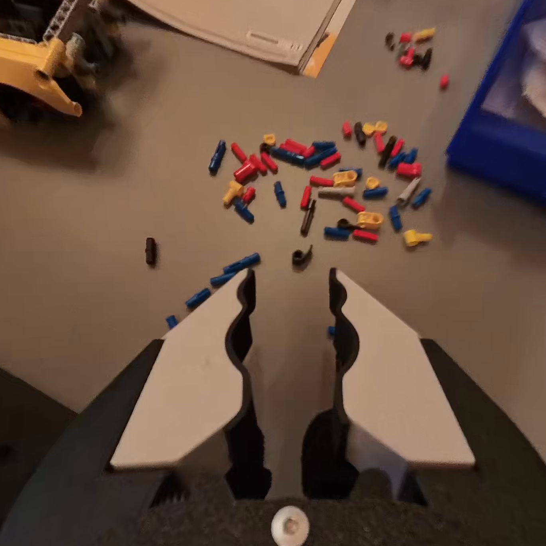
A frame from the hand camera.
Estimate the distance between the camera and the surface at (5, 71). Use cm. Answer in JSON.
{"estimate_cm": 20.5}
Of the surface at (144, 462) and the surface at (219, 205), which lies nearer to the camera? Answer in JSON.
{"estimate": "surface at (144, 462)"}
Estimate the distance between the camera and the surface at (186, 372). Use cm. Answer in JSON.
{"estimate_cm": 8.2}
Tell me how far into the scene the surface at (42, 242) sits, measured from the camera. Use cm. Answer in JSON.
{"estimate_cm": 21.3}
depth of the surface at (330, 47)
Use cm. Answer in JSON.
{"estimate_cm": 27.2}
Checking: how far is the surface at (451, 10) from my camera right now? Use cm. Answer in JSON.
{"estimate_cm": 28.5}
